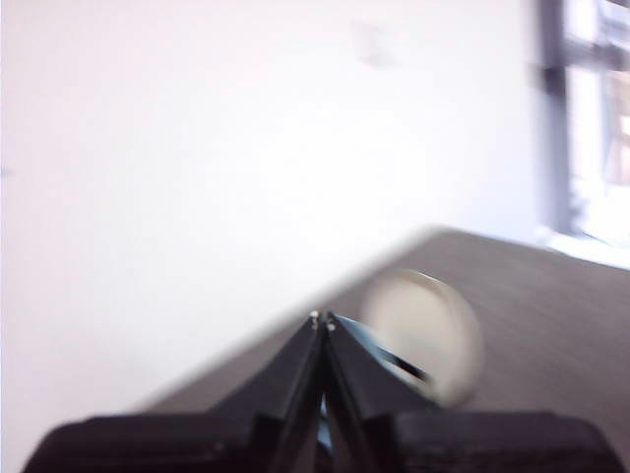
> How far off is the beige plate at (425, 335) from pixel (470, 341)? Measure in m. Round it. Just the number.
0.13
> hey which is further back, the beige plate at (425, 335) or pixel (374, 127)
pixel (374, 127)
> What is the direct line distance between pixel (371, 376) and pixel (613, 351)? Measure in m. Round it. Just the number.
0.78
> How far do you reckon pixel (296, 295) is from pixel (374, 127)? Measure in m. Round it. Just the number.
0.44
